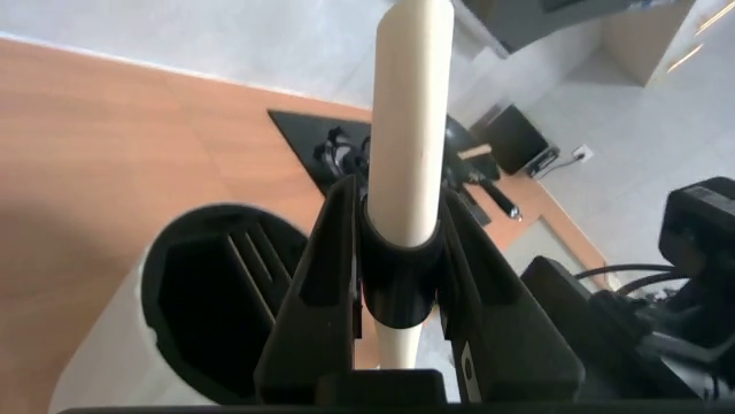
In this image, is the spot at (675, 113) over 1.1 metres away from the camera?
Yes

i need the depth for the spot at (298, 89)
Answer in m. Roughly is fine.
0.88 metres

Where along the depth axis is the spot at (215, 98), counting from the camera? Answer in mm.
671 millimetres

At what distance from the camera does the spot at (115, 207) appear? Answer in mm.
417 millimetres

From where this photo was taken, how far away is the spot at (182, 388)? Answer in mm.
172 millimetres

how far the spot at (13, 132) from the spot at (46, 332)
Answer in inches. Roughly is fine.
9 inches

